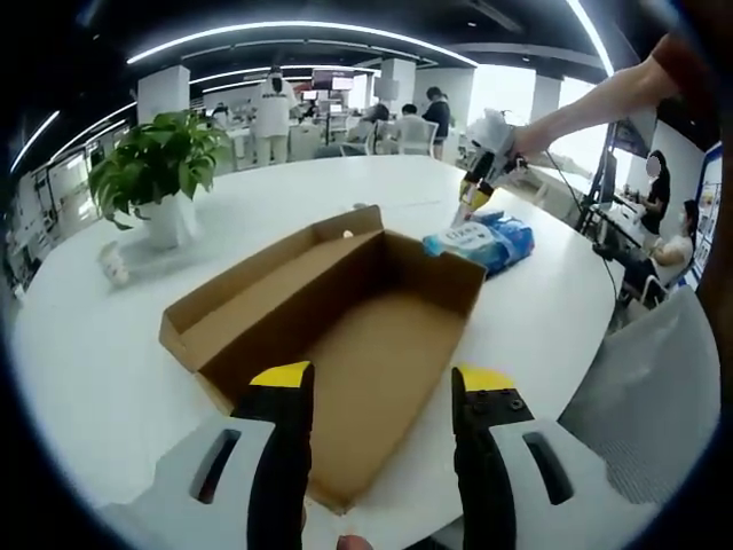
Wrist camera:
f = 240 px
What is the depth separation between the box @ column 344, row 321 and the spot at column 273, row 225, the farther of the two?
199mm

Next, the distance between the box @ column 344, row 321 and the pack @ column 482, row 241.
259mm

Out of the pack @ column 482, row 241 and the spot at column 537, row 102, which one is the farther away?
The spot at column 537, row 102

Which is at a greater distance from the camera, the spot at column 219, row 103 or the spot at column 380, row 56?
The spot at column 380, row 56

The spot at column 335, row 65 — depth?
4986mm

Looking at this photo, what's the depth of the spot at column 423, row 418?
213mm

